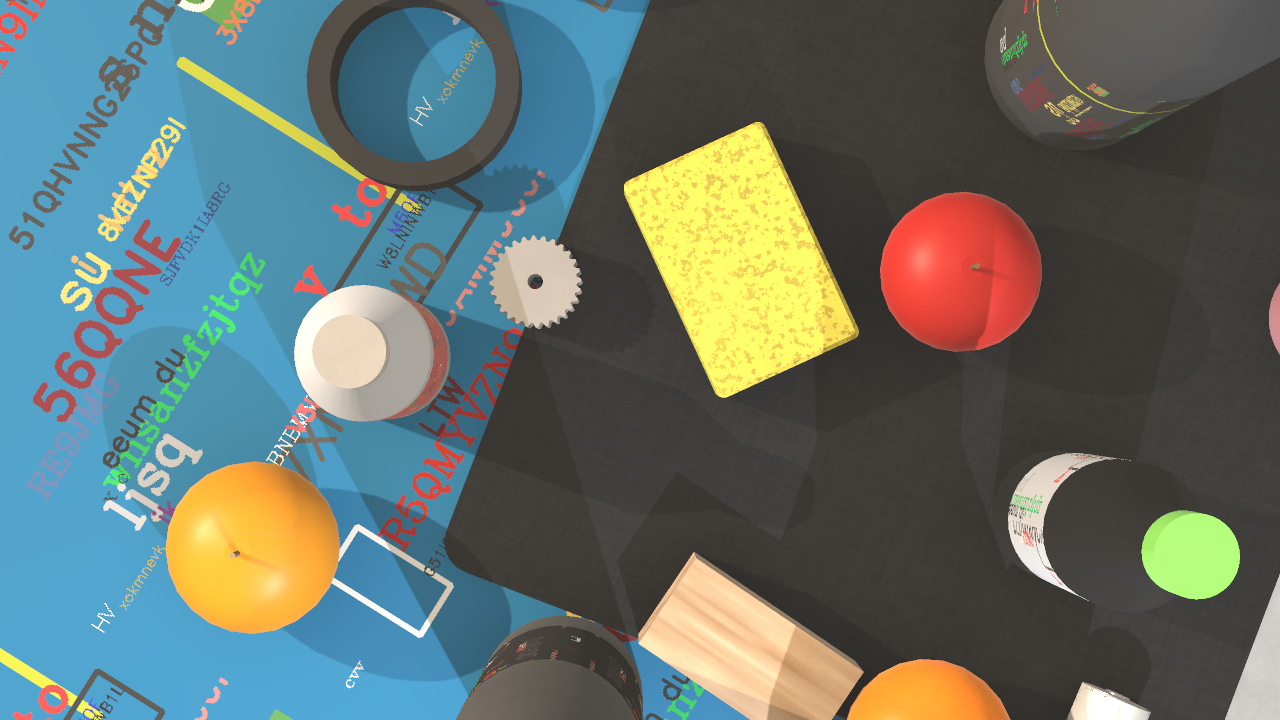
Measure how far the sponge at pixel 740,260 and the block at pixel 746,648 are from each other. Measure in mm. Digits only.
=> 174
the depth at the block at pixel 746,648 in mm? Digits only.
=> 878
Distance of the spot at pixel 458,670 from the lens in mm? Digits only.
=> 916
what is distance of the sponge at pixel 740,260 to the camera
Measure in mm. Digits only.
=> 882
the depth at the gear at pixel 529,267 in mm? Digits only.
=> 893
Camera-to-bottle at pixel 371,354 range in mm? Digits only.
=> 793
